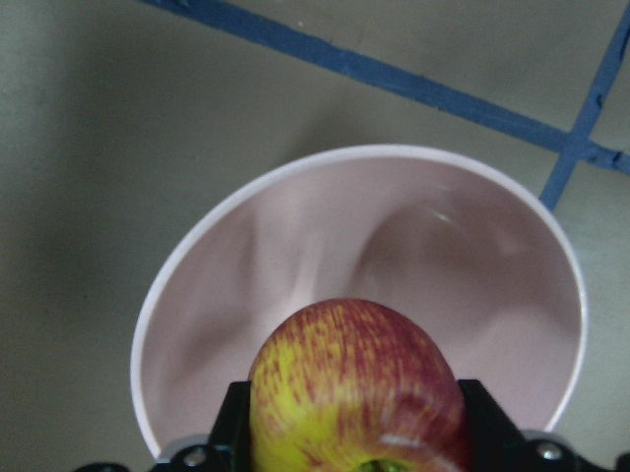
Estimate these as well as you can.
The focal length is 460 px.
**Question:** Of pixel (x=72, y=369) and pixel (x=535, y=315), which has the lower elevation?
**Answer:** Pixel (x=72, y=369)

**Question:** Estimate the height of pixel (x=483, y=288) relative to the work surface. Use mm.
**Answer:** 22 millimeters

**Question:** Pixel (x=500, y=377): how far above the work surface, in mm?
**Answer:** 49 millimeters

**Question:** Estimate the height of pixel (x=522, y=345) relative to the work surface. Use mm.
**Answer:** 51 millimeters

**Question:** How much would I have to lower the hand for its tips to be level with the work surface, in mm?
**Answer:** 61 millimeters

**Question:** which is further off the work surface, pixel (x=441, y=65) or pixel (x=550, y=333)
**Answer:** Pixel (x=550, y=333)

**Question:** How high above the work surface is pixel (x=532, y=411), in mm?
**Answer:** 65 millimeters

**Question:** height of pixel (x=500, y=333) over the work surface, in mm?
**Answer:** 39 millimeters

